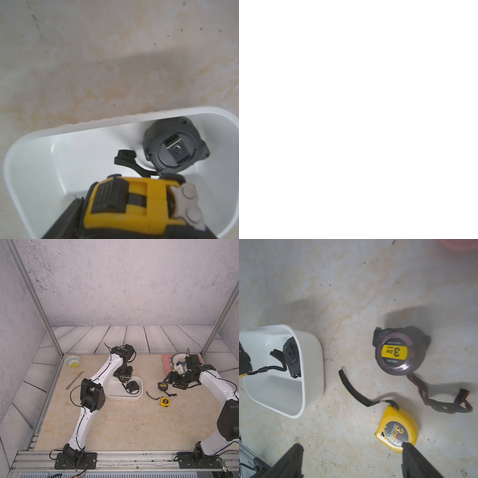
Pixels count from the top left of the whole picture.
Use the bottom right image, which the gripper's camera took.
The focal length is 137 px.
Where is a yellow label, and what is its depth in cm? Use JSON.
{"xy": [399, 351], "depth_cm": 16.8}
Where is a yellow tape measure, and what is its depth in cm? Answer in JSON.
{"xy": [398, 430], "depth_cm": 19.8}
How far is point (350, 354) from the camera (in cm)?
25.0
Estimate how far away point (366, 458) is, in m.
0.27
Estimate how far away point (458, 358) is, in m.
0.17
